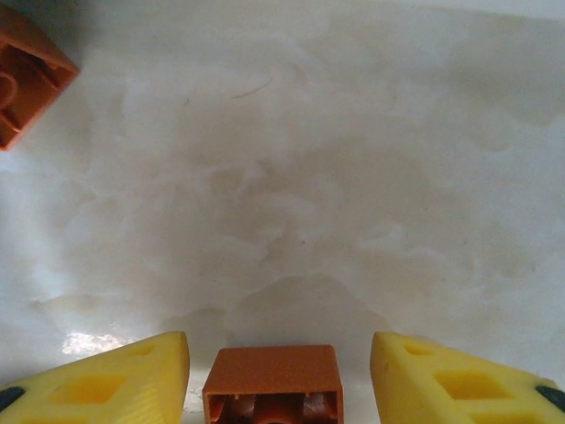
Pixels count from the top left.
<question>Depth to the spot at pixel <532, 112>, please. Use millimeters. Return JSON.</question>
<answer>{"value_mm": 94}</answer>
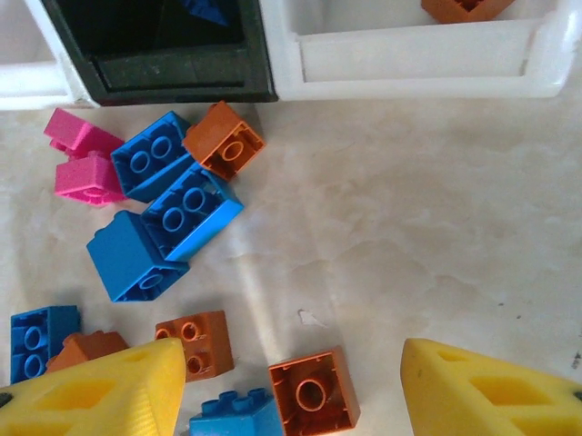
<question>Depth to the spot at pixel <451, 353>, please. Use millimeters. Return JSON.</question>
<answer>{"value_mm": 81}</answer>
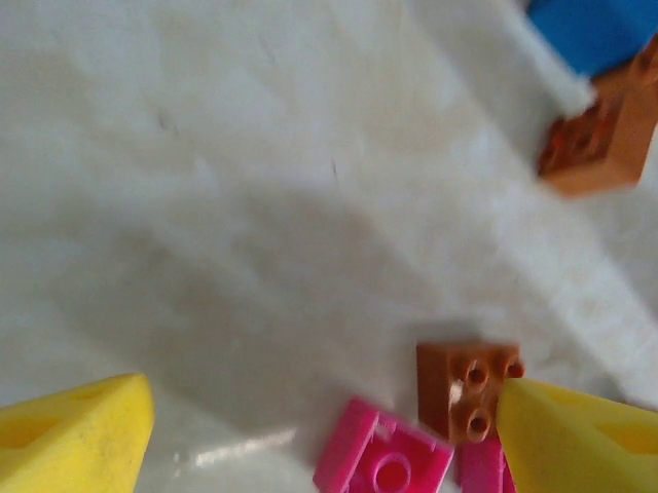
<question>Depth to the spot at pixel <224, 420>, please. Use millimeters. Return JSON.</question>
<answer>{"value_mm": 130}</answer>
